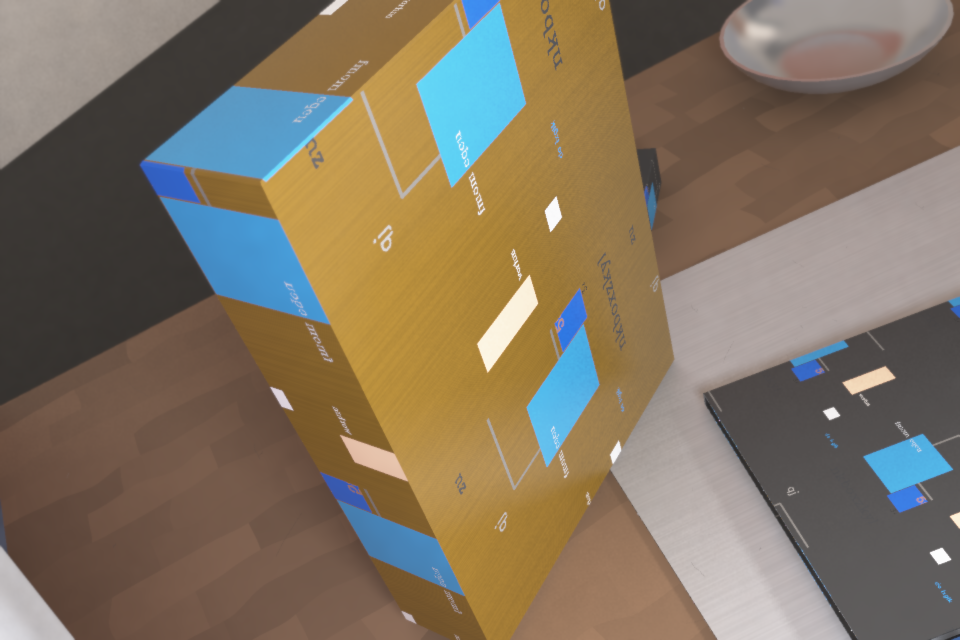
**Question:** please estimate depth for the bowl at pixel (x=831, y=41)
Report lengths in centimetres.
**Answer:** Approx. 74.3 cm.

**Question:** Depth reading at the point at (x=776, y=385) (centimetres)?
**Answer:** Approx. 50.4 cm.

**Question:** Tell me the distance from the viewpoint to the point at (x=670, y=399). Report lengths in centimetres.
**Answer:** Approx. 52.8 cm.

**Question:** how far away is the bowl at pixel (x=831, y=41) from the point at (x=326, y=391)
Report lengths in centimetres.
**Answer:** Approx. 56.7 cm.

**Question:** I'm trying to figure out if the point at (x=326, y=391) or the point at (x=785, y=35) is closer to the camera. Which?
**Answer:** The point at (x=326, y=391).

